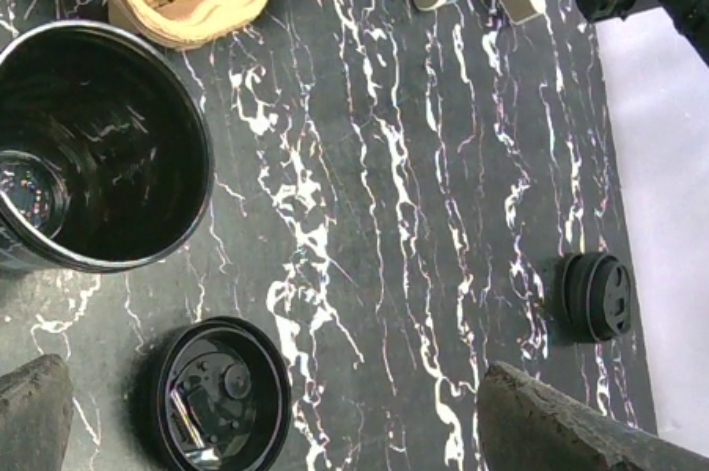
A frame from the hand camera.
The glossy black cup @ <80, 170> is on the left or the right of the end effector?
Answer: Left.
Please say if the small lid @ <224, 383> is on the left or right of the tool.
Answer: Left.
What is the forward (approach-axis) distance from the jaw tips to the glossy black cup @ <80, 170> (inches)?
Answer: 6.2 in.
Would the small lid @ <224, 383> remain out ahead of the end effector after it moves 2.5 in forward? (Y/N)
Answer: Y.
